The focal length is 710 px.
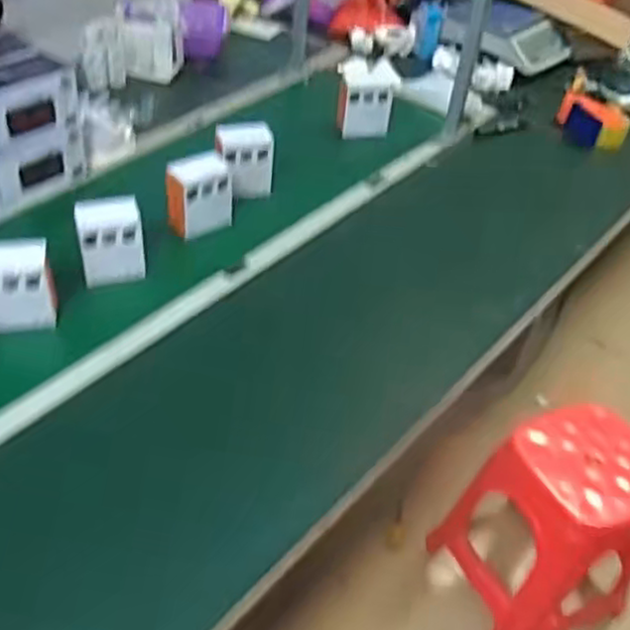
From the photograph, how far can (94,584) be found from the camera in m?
1.042

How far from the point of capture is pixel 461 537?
1.478 meters

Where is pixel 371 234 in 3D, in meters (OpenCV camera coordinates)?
(0.100, -0.144, 1.334)

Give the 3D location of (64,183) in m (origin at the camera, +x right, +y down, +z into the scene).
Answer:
(-0.461, -0.241, 1.304)

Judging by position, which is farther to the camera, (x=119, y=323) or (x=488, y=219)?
(x=488, y=219)

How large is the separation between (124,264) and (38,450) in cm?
32.1

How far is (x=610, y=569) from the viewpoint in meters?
1.538

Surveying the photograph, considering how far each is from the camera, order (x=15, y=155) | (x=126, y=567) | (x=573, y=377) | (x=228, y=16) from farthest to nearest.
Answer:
(x=573, y=377) > (x=228, y=16) > (x=15, y=155) > (x=126, y=567)

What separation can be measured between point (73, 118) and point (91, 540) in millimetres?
728

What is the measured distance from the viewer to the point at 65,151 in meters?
1.278

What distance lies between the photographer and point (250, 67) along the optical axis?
1709 mm

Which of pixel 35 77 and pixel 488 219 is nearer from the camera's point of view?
pixel 35 77

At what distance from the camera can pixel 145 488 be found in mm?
1126

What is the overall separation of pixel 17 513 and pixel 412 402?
74.4 cm

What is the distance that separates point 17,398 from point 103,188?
0.544m

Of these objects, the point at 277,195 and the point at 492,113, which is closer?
the point at 277,195

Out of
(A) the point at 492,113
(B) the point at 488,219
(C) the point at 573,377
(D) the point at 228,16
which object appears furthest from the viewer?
(C) the point at 573,377

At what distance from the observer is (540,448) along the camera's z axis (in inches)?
50.50

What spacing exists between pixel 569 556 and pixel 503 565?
458 mm

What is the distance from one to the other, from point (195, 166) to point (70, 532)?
63.1 cm

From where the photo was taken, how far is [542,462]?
126.5 cm

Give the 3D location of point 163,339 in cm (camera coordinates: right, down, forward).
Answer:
(-24.3, 4.0, 112.3)

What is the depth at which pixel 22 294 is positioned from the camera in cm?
99.6
